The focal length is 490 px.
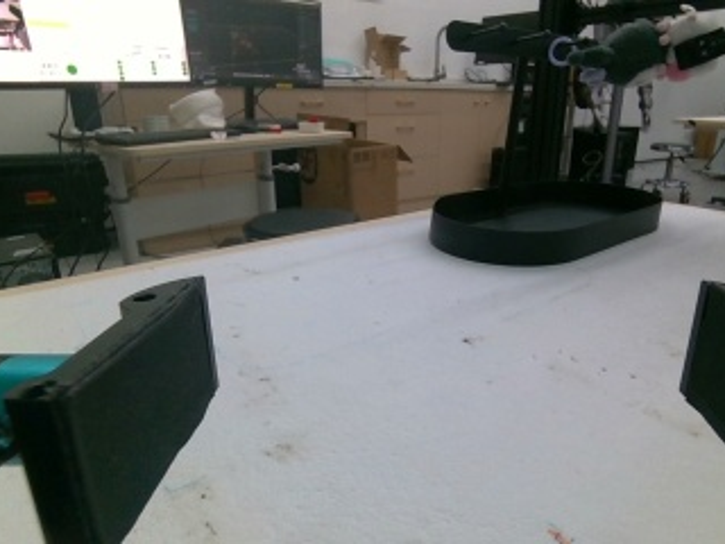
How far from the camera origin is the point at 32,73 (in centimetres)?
143.3

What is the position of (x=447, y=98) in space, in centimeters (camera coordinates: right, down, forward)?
(57.5, -116.7, 327.5)

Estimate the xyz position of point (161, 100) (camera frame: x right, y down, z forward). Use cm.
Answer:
(-78.5, -67.4, 199.3)

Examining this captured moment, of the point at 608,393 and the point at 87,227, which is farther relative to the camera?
the point at 87,227

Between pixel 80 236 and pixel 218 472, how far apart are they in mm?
2741

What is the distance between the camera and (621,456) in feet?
0.624

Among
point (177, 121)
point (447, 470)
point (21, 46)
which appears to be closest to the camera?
point (447, 470)

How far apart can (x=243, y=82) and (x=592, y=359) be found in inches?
74.82

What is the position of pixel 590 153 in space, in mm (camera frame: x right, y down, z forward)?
(1724, -901, 3595)

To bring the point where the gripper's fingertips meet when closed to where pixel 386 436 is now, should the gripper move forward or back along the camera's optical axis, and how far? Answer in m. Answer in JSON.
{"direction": "forward", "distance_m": 0.096}

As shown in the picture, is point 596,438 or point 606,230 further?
point 606,230

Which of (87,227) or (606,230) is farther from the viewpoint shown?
(87,227)

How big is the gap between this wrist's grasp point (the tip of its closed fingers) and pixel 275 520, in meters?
0.107

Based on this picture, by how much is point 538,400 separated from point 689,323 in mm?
147

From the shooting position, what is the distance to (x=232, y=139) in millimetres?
1602

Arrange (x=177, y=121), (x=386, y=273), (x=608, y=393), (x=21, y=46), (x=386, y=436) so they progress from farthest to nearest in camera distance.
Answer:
(x=177, y=121)
(x=21, y=46)
(x=386, y=273)
(x=608, y=393)
(x=386, y=436)

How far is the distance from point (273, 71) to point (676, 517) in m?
2.041

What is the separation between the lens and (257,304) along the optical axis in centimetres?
34.3

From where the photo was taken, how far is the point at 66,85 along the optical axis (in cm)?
149.6

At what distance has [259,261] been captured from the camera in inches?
16.70

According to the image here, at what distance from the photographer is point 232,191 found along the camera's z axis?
2083mm

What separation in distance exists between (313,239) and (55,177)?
7.988 ft

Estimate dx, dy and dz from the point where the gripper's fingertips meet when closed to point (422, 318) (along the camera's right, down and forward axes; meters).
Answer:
(0.021, 0.022, 0.203)

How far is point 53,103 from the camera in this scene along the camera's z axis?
270.4cm

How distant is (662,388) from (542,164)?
1458mm

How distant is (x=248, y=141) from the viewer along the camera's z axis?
5.105 feet

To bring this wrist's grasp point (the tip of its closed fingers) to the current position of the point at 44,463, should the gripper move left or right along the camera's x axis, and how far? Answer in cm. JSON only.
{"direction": "left", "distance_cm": 5.4}
